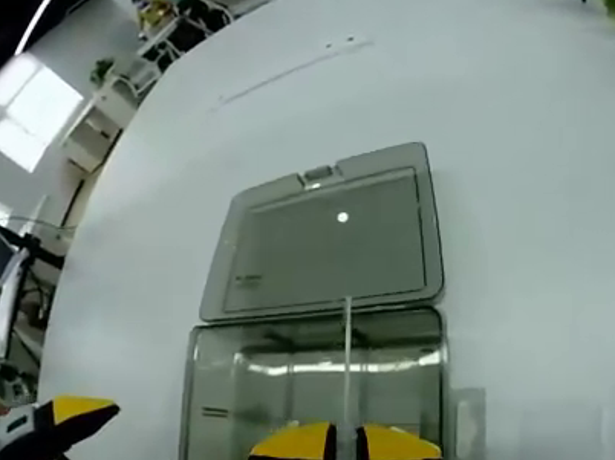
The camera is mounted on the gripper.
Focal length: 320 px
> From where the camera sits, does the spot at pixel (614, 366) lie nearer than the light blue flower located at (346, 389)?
no light blue flower in view
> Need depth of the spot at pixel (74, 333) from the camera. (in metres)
0.433
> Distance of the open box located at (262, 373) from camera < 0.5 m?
yes
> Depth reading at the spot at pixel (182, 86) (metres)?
0.729
